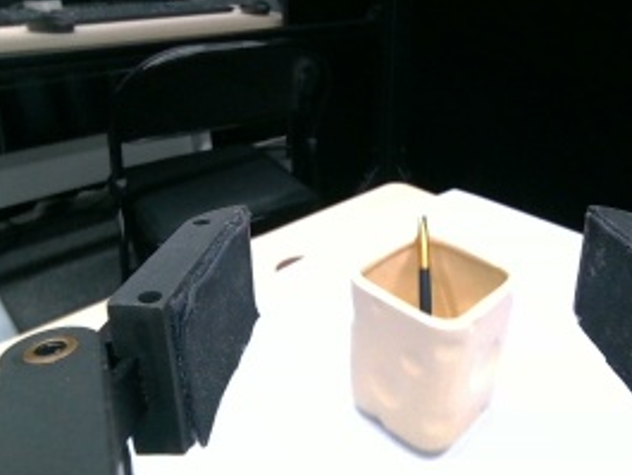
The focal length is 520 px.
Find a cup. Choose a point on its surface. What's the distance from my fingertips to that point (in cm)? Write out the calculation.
Where the fingertips would meet: pixel (429, 250), depth ≈ 11.2 cm
Cup: pixel (428, 344), depth ≈ 27.7 cm
Ahead = object depth − fingertip depth = 27.7 − 11.2 = 16.5 cm
Right of the fingertips ≈ 1.4 cm
Down from the fingertips ≈ 5.3 cm
Straight-line distance = √(ahead² + right² + down²) = √(16.5² + 1.4² + 5.3²) = 17.4 cm
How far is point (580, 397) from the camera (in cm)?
37.3
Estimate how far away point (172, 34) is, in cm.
109.7
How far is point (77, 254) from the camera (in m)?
1.73
